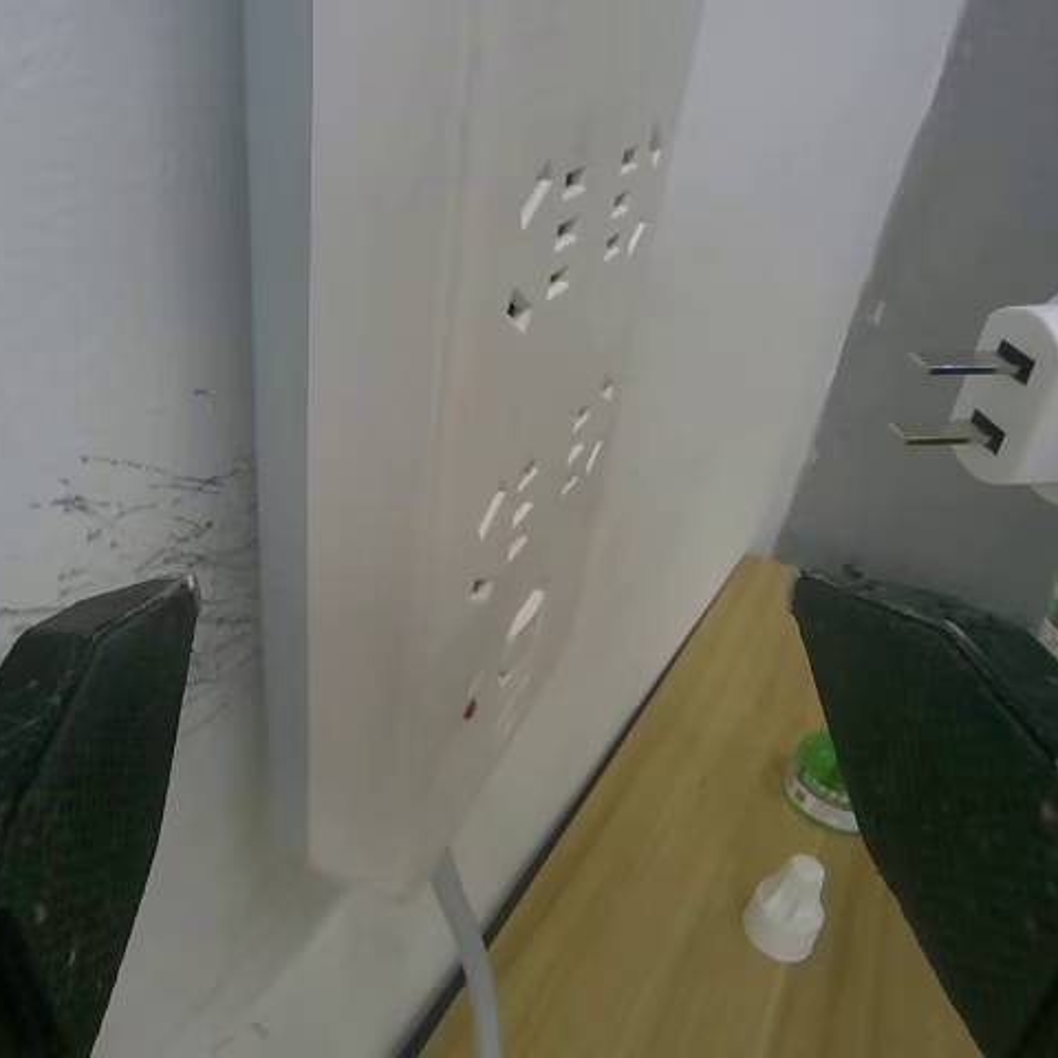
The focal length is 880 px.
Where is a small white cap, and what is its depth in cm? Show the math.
Pixel: (783, 911)
Edges: (765, 955), (814, 858)
Apparent span = √((814 - 765)² + (955 - 858)²) = 109 px
True span ≈ 4.1 cm
Distance = focal length × true span / apparent span = 880 × 4.1 / 109 = 33.1 cm
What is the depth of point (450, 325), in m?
0.108
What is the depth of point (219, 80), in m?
0.092
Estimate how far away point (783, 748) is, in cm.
43.1
